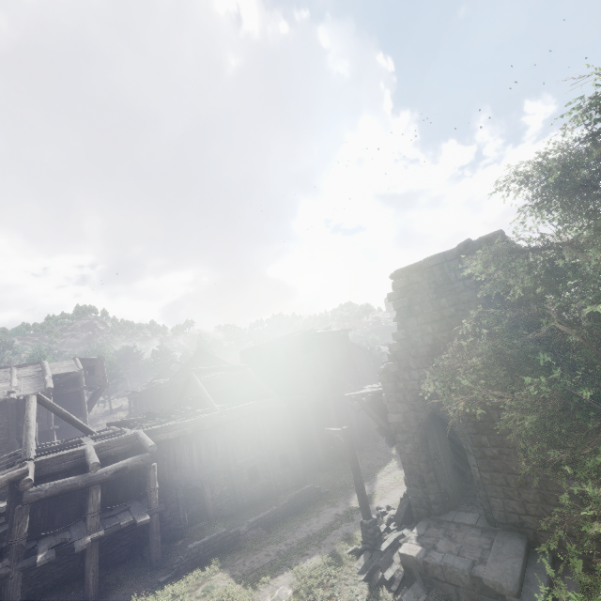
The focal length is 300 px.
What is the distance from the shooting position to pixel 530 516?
31.7 feet

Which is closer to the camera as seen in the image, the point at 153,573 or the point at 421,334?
the point at 421,334

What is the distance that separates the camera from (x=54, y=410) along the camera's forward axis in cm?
1836

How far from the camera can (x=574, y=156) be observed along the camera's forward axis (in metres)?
4.42

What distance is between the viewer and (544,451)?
4934 millimetres

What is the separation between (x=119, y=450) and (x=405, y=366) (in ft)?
48.3

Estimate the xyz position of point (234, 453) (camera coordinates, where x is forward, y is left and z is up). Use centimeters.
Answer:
(1883, 415, -956)

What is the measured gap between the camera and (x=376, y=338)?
5694 cm

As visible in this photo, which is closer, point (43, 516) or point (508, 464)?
point (508, 464)

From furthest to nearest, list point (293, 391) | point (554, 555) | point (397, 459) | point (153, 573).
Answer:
1. point (293, 391)
2. point (397, 459)
3. point (153, 573)
4. point (554, 555)

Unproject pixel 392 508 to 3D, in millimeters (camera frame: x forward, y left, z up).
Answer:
(14562, -4483, -10080)

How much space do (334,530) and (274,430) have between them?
801 centimetres

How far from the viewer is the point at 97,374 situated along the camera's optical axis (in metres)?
31.0

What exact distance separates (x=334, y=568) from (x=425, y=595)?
11.6 feet

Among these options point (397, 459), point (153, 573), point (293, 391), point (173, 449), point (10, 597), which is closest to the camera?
point (10, 597)

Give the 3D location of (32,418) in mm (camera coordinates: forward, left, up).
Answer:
(15898, 14184, -6235)

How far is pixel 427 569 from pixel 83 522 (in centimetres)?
1420

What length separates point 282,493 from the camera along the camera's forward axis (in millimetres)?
19562

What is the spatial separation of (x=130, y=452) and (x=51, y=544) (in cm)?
475

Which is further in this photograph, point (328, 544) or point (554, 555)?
point (328, 544)

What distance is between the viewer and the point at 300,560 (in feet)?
39.5

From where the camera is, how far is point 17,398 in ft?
76.4

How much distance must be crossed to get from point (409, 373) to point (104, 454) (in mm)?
15205
